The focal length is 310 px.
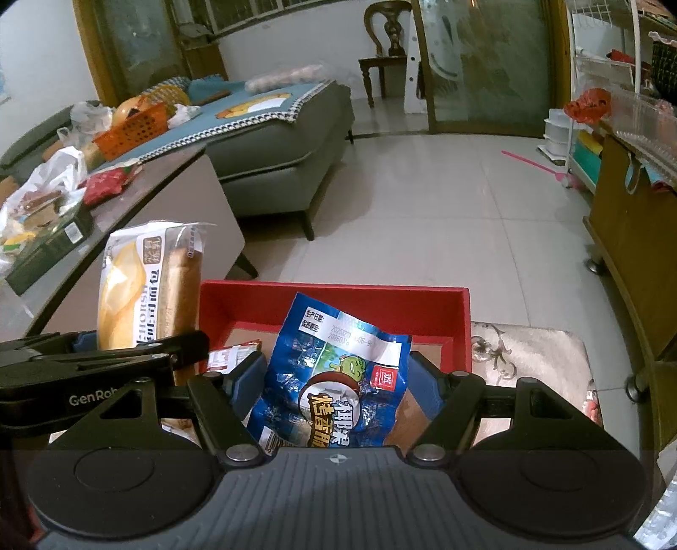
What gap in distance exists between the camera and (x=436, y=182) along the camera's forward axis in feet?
3.565

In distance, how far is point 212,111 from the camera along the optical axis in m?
0.943

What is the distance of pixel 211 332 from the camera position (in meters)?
0.342

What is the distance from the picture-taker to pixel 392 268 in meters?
0.800

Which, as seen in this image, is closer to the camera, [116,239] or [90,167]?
[116,239]

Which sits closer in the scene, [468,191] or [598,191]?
[598,191]

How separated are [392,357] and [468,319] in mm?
123

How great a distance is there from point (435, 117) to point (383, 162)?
493 millimetres

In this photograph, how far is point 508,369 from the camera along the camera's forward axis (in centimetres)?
26.1

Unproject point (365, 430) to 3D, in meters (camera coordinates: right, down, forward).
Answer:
(0.011, 0.060, 0.122)

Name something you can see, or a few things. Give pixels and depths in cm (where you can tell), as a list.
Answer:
- wooden cabinet (634, 253)
- crumpled blue snack bag (334, 377): 12.7 cm
- red box (334, 300)
- sofa (274, 139): 68.6 cm
- orange basket (131, 126): 81.0 cm
- patterned silver cloth (529, 351): 27.0 cm

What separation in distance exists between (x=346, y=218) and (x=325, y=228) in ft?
0.264

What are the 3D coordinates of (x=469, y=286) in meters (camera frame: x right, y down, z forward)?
(0.309, 0.001, 0.701)

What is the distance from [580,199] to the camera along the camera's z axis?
85.4cm

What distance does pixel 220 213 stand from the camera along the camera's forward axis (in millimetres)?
687

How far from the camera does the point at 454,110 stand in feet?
4.622

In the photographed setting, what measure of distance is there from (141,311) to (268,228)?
91.3cm

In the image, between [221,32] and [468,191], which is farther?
[221,32]
